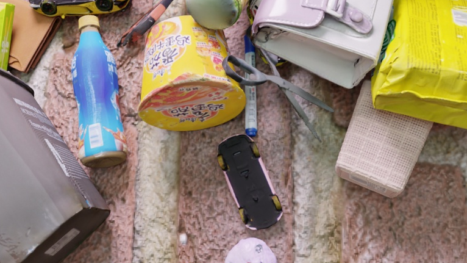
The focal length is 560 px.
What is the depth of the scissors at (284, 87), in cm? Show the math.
Edges: (223, 68), (319, 136)
True size across the line of sight ≈ 14.9 cm
Size in pixels = sqrt((319 - 223)^2 + (136 - 68)^2) = 118 px
Depth = focal length * true size / size in pixels = 560 * 14.9 / 118 = 70.7 cm
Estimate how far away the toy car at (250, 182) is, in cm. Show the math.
Edges: (230, 136), (267, 227)
True size across the line of sight ≈ 12.5 cm
Size in pixels = sqrt((267 - 230)^2 + (227 - 136)^2) = 98 px
Depth = focal length * true size / size in pixels = 560 * 12.5 / 98 = 71.4 cm
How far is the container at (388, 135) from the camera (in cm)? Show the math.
Edges: (370, 84), (335, 168)
True size across the line of sight ≈ 11.0 cm
Size in pixels = sqrt((370 - 335)^2 + (168 - 84)^2) = 91 px
Depth = focal length * true size / size in pixels = 560 * 11.0 / 91 = 67.7 cm
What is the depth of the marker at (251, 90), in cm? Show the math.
Edges: (249, 36), (249, 136)
True size across the line of sight ≈ 13.7 cm
Size in pixels = 136 - 36 = 100 px
Depth = focal length * true size / size in pixels = 560 * 13.7 / 100 = 76.7 cm
